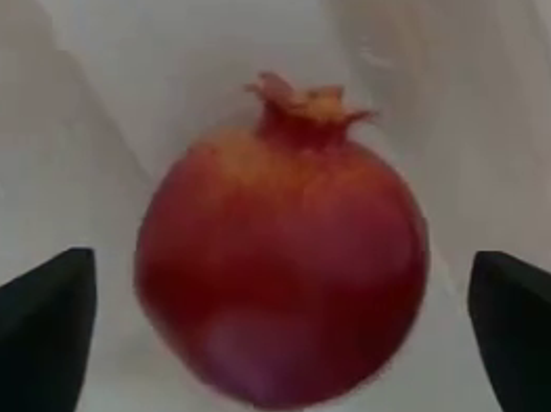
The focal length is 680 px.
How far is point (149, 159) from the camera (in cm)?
13.3
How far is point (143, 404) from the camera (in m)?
0.153
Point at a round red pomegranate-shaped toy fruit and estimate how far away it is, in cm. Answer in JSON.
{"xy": [283, 243], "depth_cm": 9.6}
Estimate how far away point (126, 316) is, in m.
0.144
